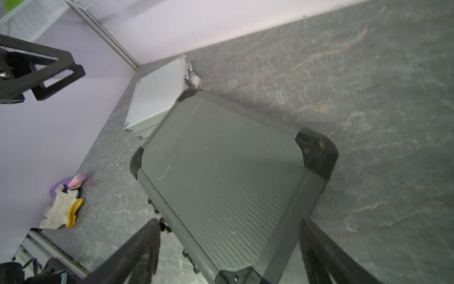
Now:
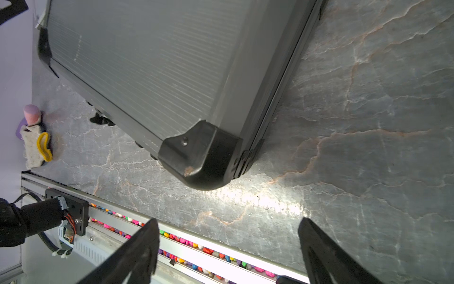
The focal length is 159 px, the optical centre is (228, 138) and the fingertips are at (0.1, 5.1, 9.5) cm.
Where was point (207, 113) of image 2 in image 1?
[255, 263]
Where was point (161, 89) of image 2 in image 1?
[223, 230]
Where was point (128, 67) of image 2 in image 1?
[201, 204]
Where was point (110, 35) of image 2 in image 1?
[192, 176]
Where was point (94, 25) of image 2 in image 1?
[182, 165]
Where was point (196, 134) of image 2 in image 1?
[246, 277]
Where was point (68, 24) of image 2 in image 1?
[162, 154]
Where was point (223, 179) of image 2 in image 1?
out of view
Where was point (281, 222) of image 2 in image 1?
out of view
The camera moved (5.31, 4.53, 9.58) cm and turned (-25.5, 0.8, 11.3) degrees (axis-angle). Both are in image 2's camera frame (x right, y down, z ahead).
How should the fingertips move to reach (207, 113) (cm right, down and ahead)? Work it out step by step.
Match in image 1: (255, 263)
Lens distortion: small, but non-square pixels can throw off triangulation
Estimated depth ≈ 10.2 cm
Right of the camera = (x − centre x) × depth ÷ focal length = (207 − 228) × 10.2 ÷ 159 = -1.3 cm
Down from the camera = (y − centre y) × depth ÷ focal length = (113 − 138) × 10.2 ÷ 159 = -1.6 cm
From the fingertips = (right, down, depth) − fingertips = (-1.3, -1.6, 10.2) − (0.1, 5.1, 9.5) = (-1.4, -6.7, 0.7) cm
If I closed now, would that point be between the fingertips? no
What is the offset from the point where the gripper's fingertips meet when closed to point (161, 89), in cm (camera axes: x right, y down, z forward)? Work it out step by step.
Match in image 1: (223, 230)
Lens distortion: small
With the camera's turn undone = (223, 230) rotated by (25.5, -0.8, -11.3) degrees = (231, 151)
Parallax in x = 231 − 161 = 70 px
Pixels from centre = 231 − 228 = 3 px
Depth = (focal length × move right − pixels from centre × move ahead) ÷ parallax = (159 × 5.31 − 3 × 9.58) ÷ 70 = (844.29 − 28.74) ÷ 70 = 815.55 ÷ 70 = 11.7 cm
Right of the camera ≈ -4.9 cm
Down from the camera ≈ -3.3 cm
From the fingertips = (right, down, depth) − fingertips = (-4.9, -3.3, 11.7) − (0.1, 5.1, 9.5) = (-5.0, -8.4, 2.2) cm
If I closed now, would that point be between the fingertips? no
